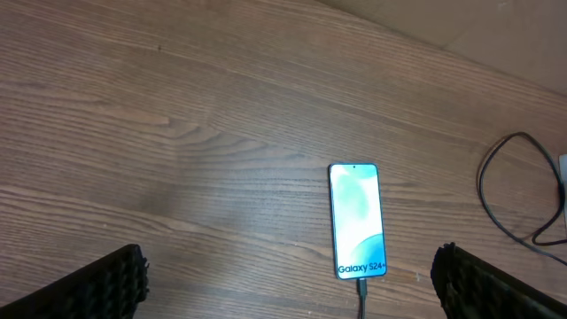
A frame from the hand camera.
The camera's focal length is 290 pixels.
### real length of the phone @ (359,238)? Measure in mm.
157

